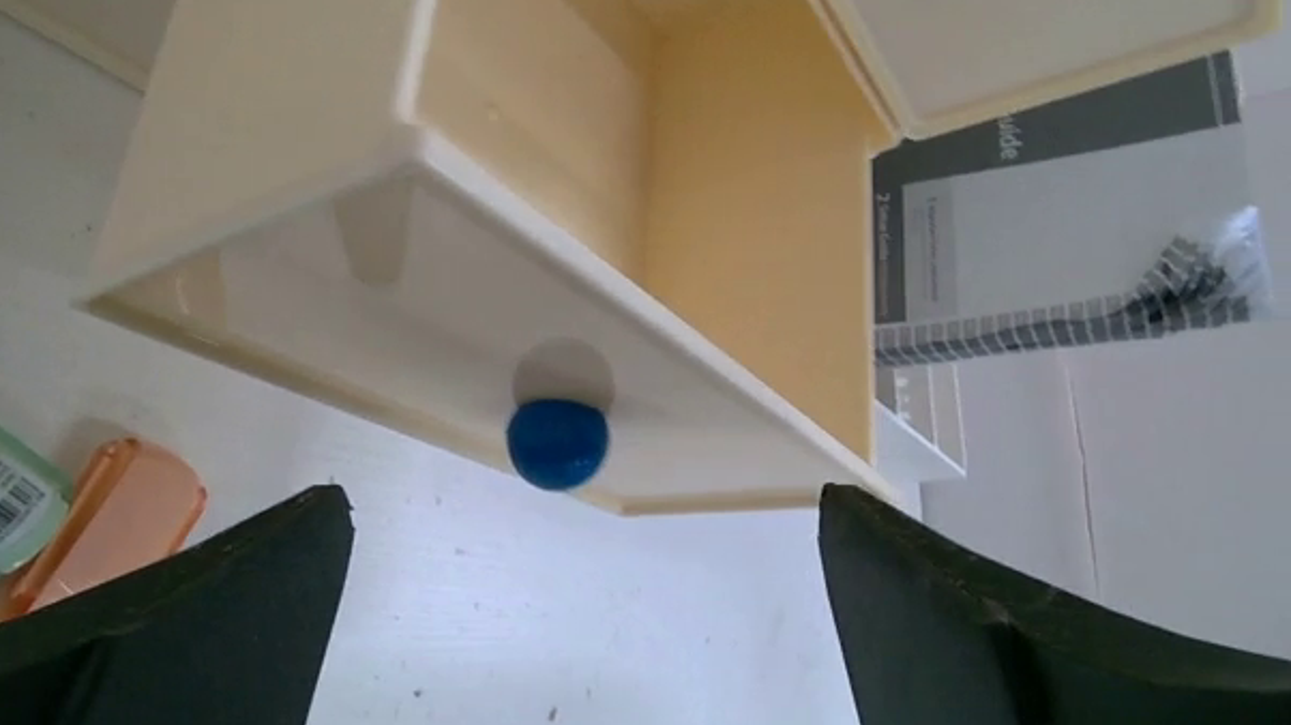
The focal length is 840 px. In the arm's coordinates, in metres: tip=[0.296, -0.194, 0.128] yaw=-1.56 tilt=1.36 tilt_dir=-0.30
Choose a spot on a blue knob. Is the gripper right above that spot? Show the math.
Blue knob: at (558, 436)
Spot straight below the gripper: (568, 503)
Offset right in the image ≈ -0.006 m
Offset up in the image ≈ 0.011 m
Image right, in the arm's axes = (cos(yaw), sin(yaw)) = (cos(-1.56), sin(-1.56)) = (0.011, -1.000)
Image up, in the arm's axes = (-sin(yaw), cos(yaw)) = (1.000, 0.011)
Move = offset right × image right + offset up × image up = -0.006 × (0.011, -1.000) + 0.011 × (1.000, 0.011) = (0.011, 0.006) m
Target = tip + move = (0.296, -0.194) + (0.011, 0.006) = (0.307, -0.188) m
Length of the move = √(0.011² + 0.006²) = 0.013 m
Lined up (within 0.02 m)? 0.013 < 0.02, so yes
